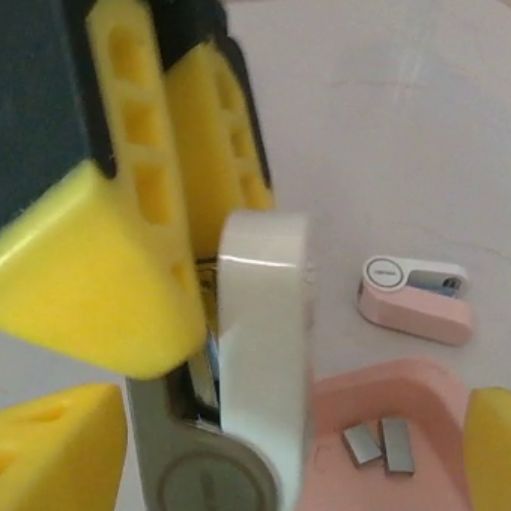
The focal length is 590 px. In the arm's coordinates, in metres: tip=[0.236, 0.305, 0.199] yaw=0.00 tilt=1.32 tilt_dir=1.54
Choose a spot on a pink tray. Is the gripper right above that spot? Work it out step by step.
Pink tray: pixel (352, 504)
Spot straight below the gripper: (282, 470)
Offset right in the picture: about 0.047 m
Offset up in the picture: about 0.061 m (measured parallel to the ground, though from here the point appears below the landing spot)
Picture right, in the arm's axes = (cos(yaw), sin(yaw)) = (cos(0.00), sin(0.00)) = (1.000, 0.000)
Picture up, in the arm's axes = (-sin(yaw), cos(yaw)) = (0.000, 1.000)
Move = offset right * picture right + offset up * picture up = 0.047 * (1.000, 0.000) + 0.061 * (0.000, 1.000) = (0.047, 0.061) m
New position = tip + move = (0.236, 0.305) + (0.047, 0.061) = (0.283, 0.366) m
Distance to move = sqrt(0.047^2 + 0.061^2) = 0.077 m
Lined up (within 0.02 m)? 0.077 >= 0.02, so no
